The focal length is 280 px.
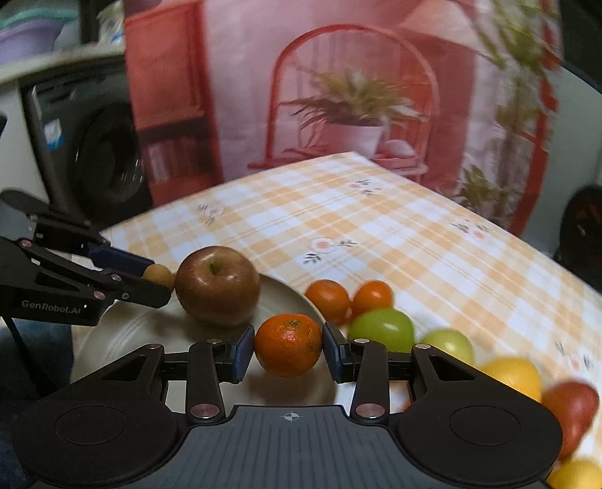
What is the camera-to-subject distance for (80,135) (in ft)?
2.133

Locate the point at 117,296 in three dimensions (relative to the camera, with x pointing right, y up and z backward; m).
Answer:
(-0.102, -0.020, -0.145)

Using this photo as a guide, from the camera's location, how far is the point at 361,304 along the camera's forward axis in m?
0.210

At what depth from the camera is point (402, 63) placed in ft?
1.582

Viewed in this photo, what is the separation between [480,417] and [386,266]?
0.250 meters

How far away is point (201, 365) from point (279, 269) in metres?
0.207

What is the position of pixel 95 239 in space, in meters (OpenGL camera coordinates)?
(-0.144, 0.018, -0.173)

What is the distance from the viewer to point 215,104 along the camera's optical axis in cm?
54.5

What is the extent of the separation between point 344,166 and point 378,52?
297 mm

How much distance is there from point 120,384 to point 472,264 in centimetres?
34.5

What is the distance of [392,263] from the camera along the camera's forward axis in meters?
0.288

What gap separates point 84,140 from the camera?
0.673 m

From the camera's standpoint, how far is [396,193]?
425 mm

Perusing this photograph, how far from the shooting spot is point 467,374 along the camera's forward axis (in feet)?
0.212

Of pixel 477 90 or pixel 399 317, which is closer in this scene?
pixel 399 317

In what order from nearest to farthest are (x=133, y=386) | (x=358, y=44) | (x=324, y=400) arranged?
(x=133, y=386)
(x=324, y=400)
(x=358, y=44)

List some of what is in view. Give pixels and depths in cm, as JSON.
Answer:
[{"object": "orange mandarin", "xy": [289, 345], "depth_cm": 13.0}]

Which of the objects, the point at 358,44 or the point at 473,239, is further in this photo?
the point at 358,44
